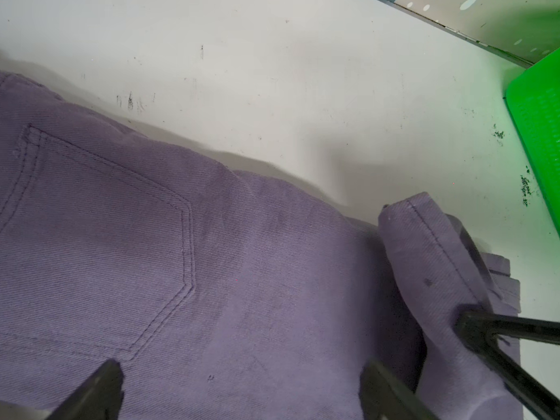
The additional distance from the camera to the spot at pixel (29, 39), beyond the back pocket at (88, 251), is 2.7 cm.
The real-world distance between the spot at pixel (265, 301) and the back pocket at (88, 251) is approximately 13.6 cm.
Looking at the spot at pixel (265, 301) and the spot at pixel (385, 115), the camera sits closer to the spot at pixel (265, 301).
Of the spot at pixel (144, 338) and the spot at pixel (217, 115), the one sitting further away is the spot at pixel (217, 115).
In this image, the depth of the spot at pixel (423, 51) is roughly 43.5 cm.
